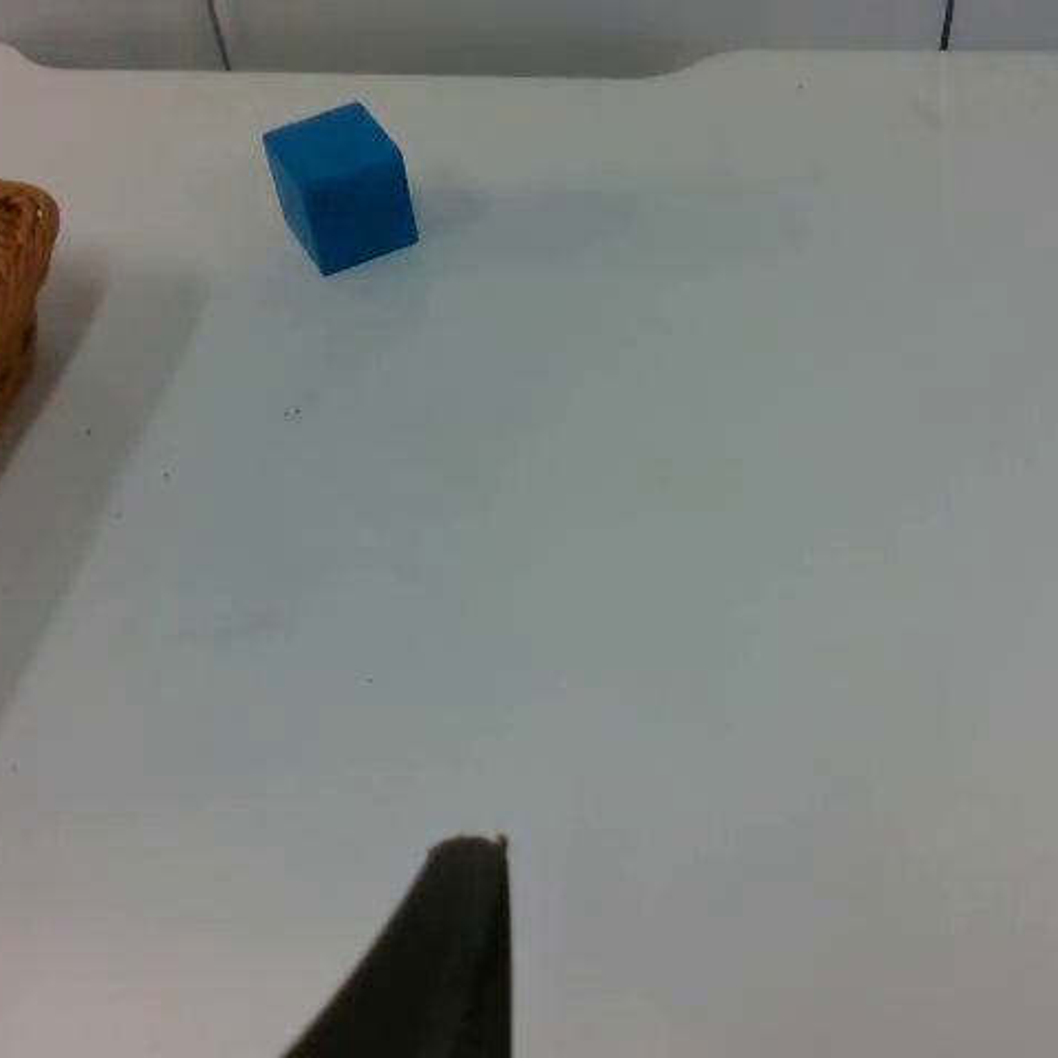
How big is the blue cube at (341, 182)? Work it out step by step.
True size: about 6.7 cm
Edges: (318, 115), (368, 258)
Size in the image = sqrt((368 - 318)^2 + (258 - 115)^2) = 151 px
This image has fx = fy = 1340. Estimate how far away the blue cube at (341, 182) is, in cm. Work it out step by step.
Depth = focal length * true size / size in the image = 1340 * 6.7 / 151 = 59.5 cm
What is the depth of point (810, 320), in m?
0.580
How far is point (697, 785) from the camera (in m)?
0.439
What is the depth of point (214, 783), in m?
0.452
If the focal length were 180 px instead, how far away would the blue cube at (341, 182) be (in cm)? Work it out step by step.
Depth = focal length * true size / size in the image = 180 * 6.7 / 151 = 8.0 cm
